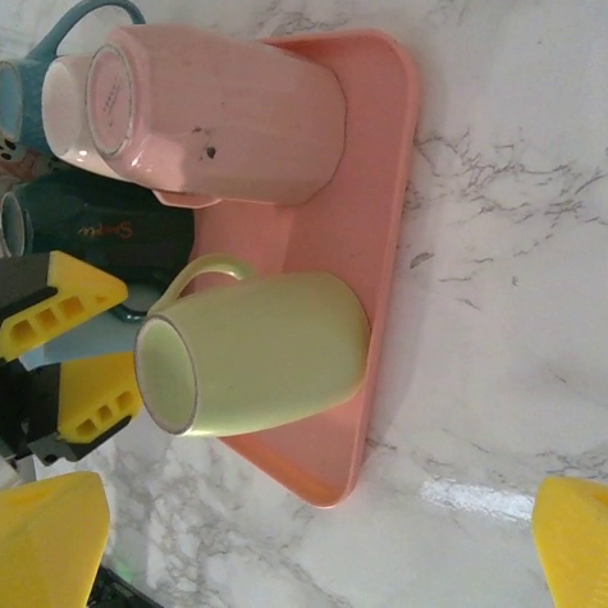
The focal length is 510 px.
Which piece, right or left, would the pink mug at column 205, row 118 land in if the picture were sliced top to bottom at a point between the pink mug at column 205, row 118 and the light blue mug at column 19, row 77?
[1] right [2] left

1

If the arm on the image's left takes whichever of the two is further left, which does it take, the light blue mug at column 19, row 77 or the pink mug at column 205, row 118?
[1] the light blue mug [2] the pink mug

1

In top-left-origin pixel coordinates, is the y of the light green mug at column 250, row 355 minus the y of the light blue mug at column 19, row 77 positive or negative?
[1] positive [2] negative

1

